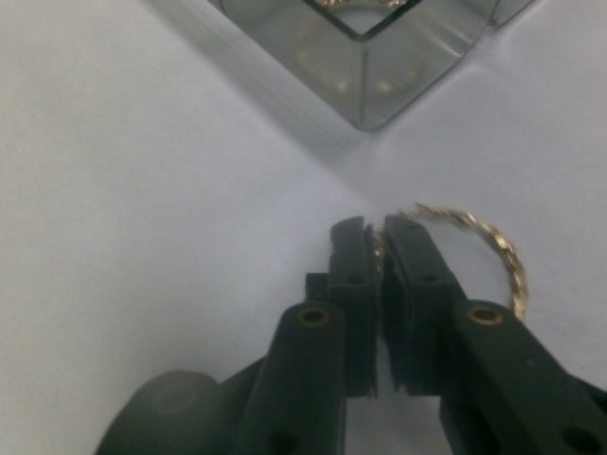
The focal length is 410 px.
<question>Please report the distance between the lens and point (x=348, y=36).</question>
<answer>9 centimeters</answer>
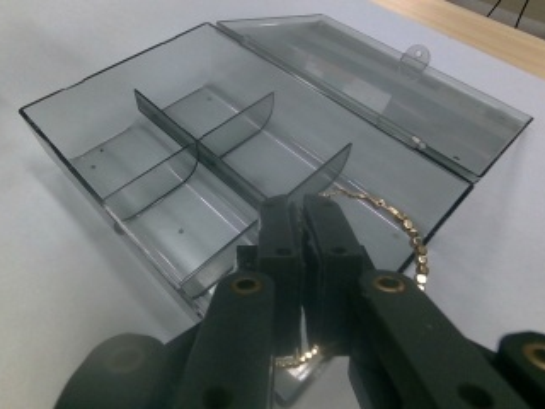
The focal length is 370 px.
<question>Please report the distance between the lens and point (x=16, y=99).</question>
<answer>25 centimeters</answer>
